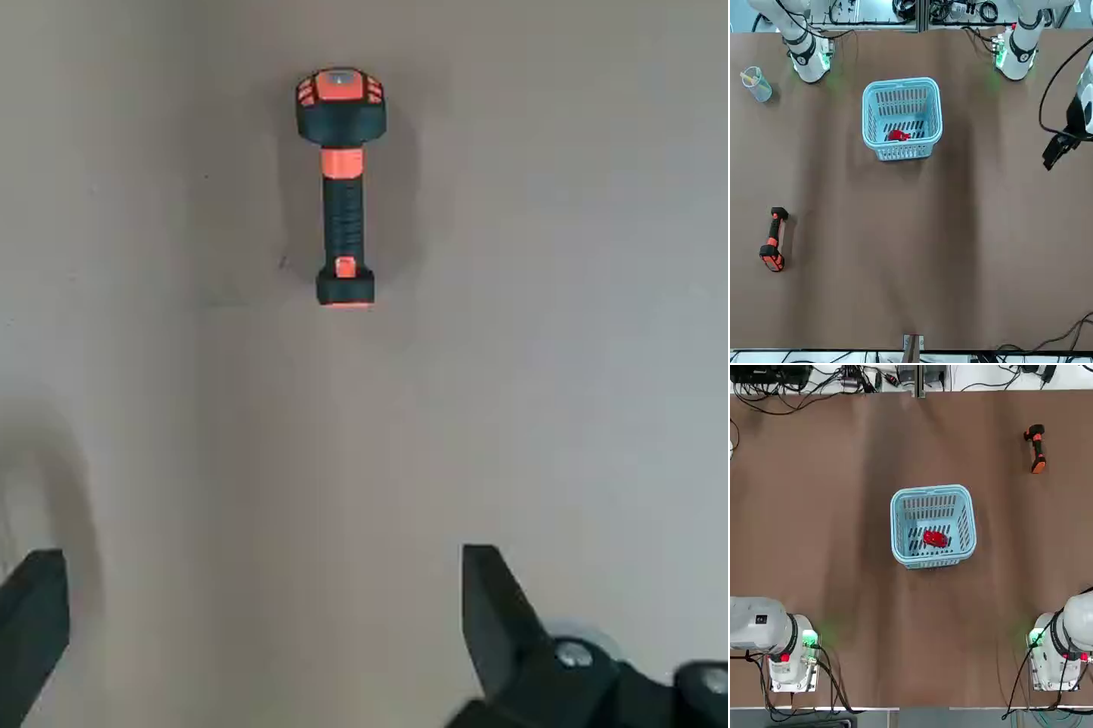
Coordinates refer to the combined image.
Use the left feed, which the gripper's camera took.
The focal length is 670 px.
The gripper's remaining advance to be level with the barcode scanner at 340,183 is 383 millimetres.
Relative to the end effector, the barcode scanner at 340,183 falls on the right.
